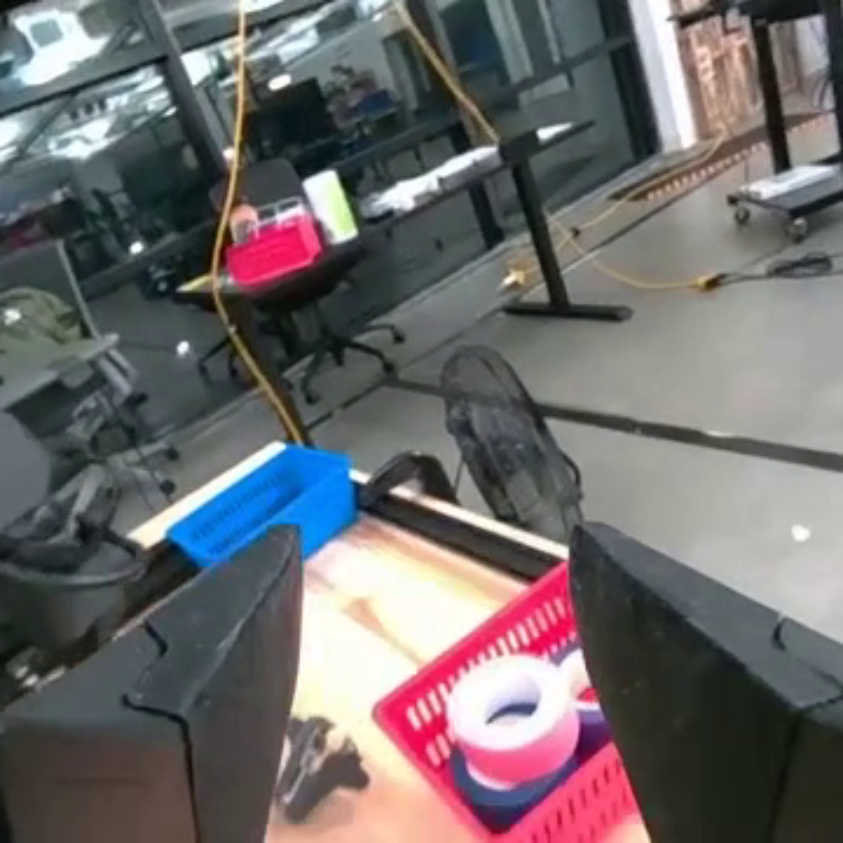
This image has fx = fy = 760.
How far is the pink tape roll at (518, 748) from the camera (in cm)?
36.8
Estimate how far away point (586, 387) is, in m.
2.820
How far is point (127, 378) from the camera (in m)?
3.473
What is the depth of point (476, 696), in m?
0.375
